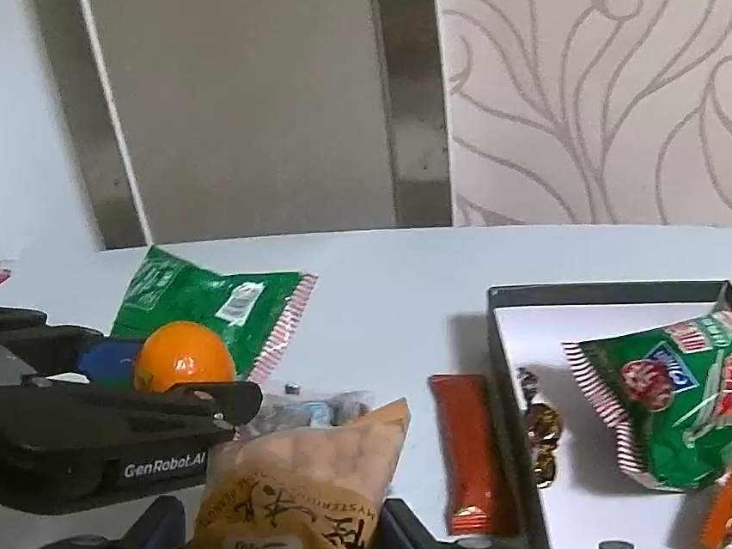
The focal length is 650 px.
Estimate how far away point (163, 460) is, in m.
0.183
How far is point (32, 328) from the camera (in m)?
0.251
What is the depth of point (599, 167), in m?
0.586
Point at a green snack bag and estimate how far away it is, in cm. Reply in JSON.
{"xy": [251, 310], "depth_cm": 36.6}
